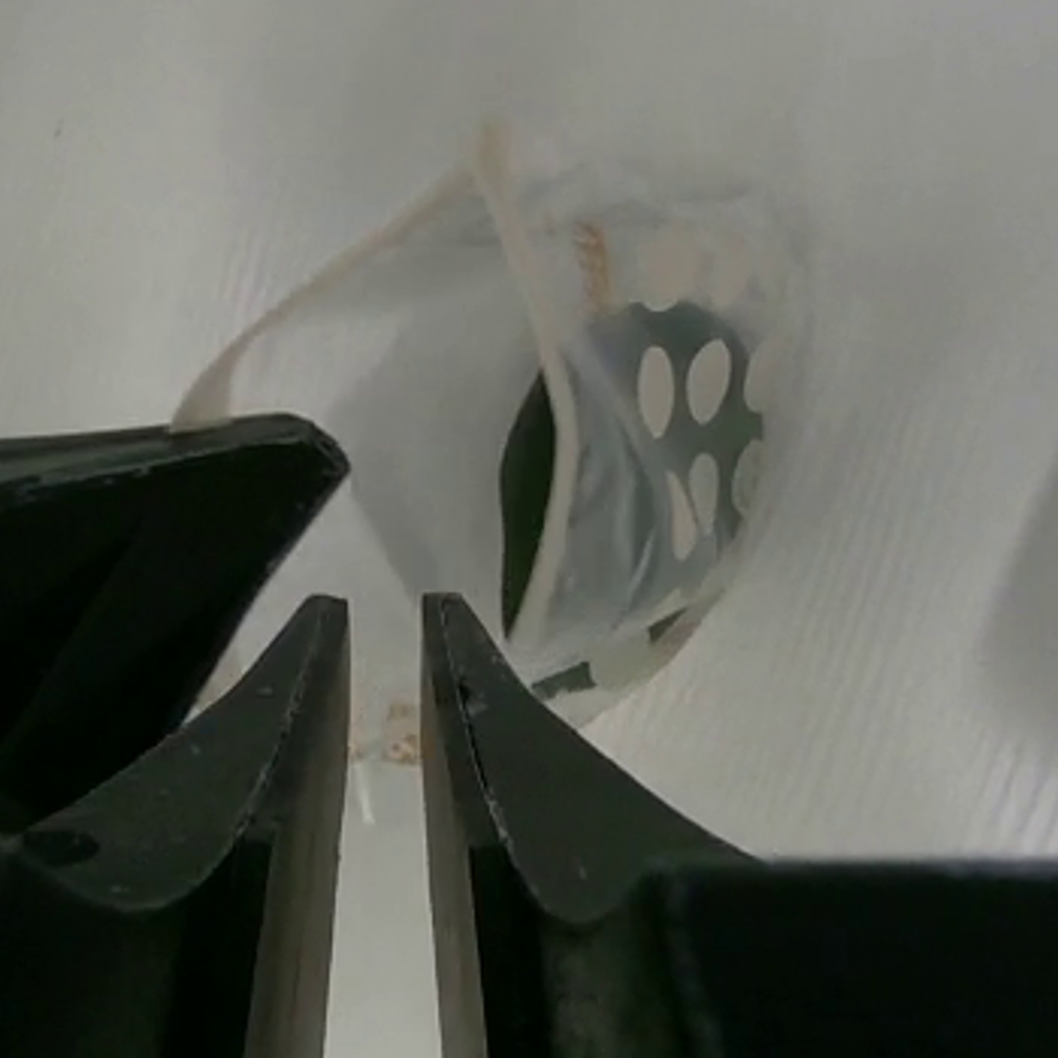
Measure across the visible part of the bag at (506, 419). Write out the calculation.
Actual size ≈ 14.1 cm
Edge pixels: (361, 246), (688, 635)
Size in pixels = √((688 − 361)² + (635 − 246)²) = 508 px
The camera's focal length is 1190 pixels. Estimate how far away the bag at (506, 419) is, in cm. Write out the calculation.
Distance = focal length × actual size / size in pixels = 1190 × 14.1 / 508 = 33.0 cm
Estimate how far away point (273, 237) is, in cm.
35.2
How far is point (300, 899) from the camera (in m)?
0.083
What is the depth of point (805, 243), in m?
0.302
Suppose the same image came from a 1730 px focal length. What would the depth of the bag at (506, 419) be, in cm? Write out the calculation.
Distance = focal length × actual size / size in pixels = 1730 × 14.1 / 508 = 48.0 cm
